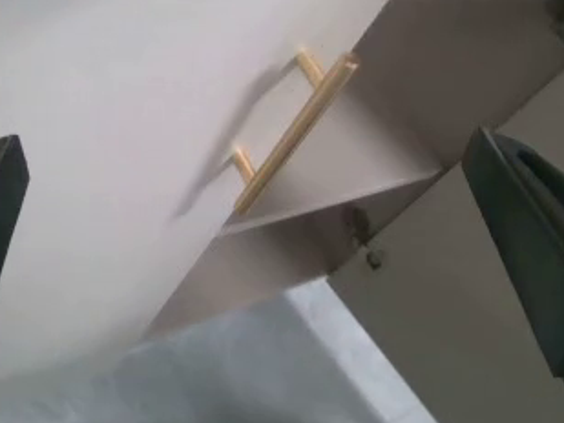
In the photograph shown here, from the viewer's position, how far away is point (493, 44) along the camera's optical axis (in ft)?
2.310

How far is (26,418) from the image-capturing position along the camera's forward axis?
73.8 cm

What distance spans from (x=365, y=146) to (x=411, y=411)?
20.65 inches

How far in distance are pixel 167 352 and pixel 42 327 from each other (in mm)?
389

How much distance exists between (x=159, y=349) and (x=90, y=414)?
0.475 feet

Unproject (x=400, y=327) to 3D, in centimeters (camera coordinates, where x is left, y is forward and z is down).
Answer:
(-16.7, 89.8, 16.5)

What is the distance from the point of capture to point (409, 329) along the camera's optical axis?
2.918 feet

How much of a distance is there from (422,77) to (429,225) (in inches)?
7.57

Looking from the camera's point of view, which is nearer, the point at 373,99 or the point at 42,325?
the point at 42,325

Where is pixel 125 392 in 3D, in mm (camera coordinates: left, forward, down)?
(220, 826, 253)

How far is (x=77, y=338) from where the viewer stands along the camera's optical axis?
592 millimetres

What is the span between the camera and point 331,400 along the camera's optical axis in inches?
39.06

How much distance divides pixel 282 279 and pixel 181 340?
0.613 ft

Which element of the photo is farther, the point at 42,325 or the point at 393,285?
the point at 393,285

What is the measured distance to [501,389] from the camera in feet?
2.688

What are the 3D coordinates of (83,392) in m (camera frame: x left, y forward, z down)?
(0.270, 0.796, 0.247)

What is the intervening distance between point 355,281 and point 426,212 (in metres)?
0.175

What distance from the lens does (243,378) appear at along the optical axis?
937mm

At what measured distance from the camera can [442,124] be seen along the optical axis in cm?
77.7

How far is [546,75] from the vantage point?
0.679 m
